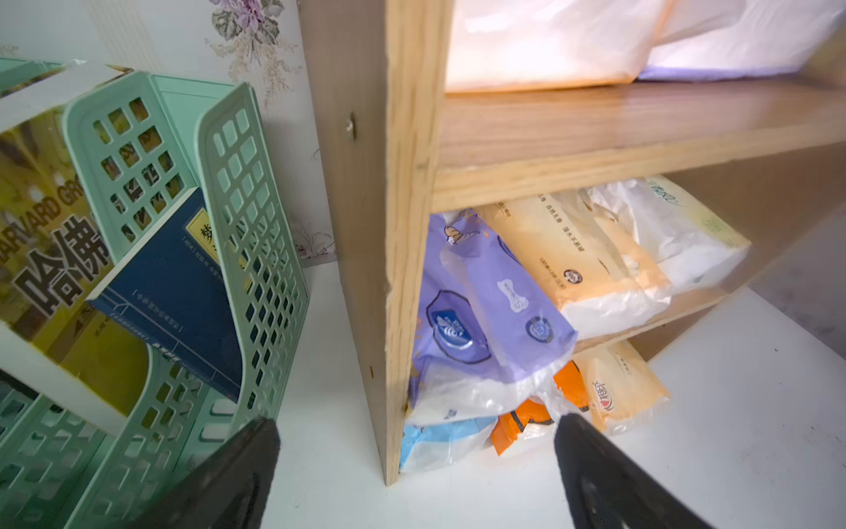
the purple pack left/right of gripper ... right
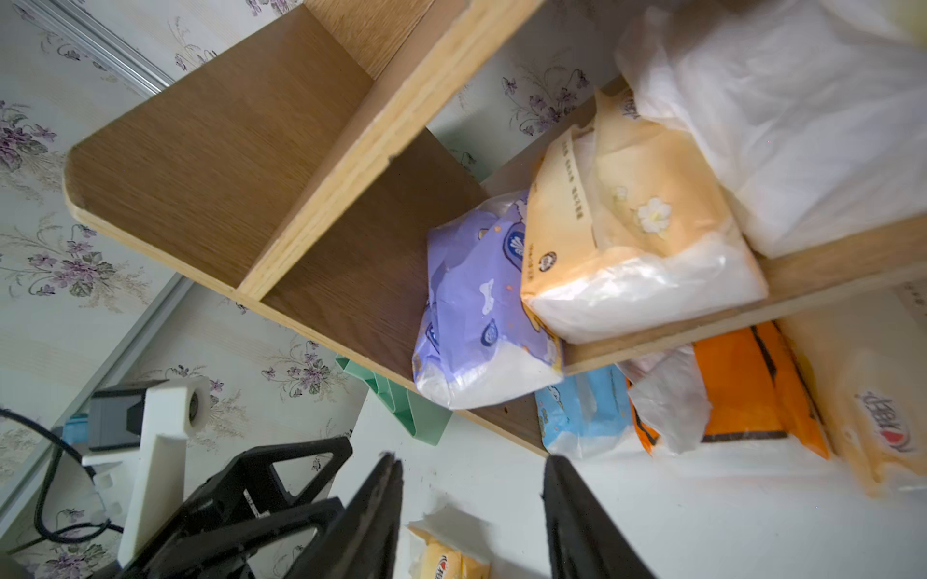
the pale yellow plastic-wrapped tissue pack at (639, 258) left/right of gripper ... right
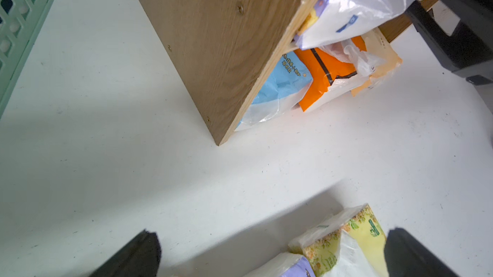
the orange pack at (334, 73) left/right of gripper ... right
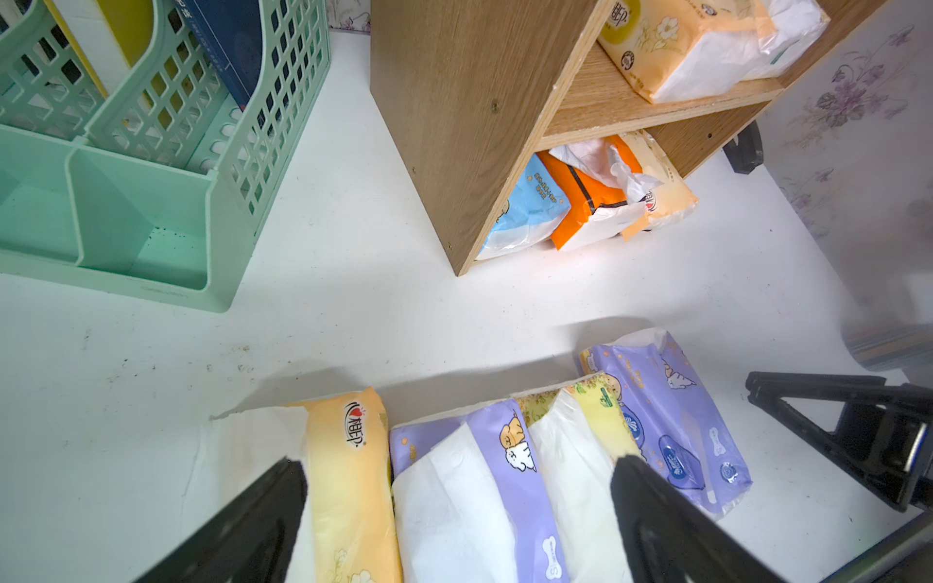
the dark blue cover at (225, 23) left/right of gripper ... left
